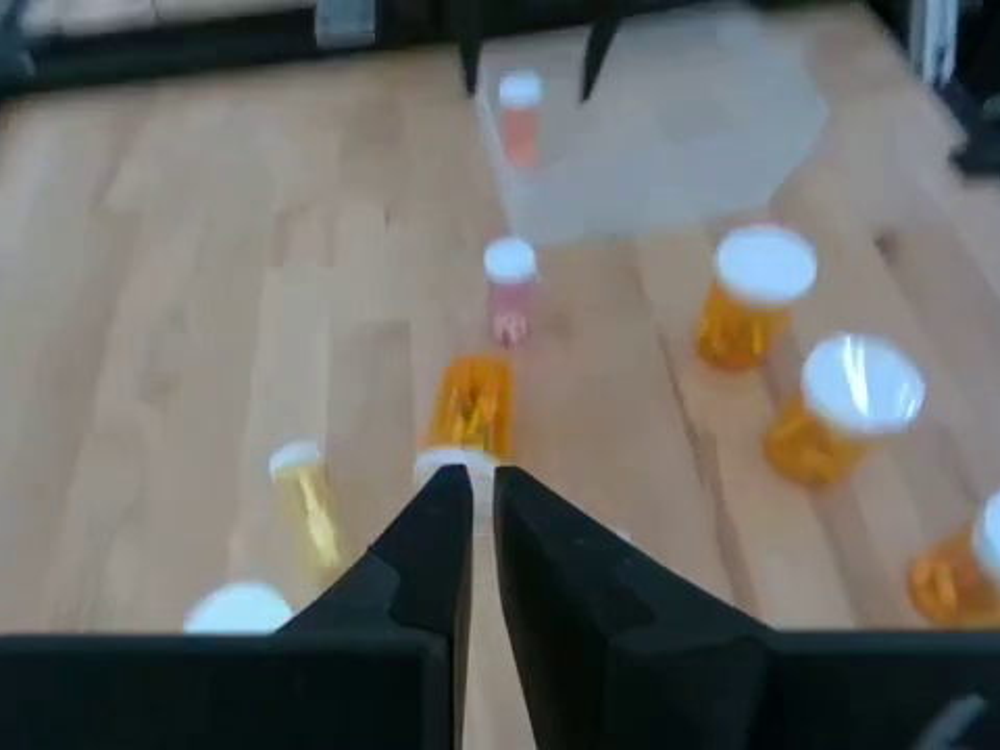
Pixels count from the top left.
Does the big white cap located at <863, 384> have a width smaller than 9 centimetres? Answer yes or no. Yes
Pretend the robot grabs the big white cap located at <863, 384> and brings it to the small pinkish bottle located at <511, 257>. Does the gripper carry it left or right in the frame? Left
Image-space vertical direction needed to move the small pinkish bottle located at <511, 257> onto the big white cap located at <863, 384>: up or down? Down
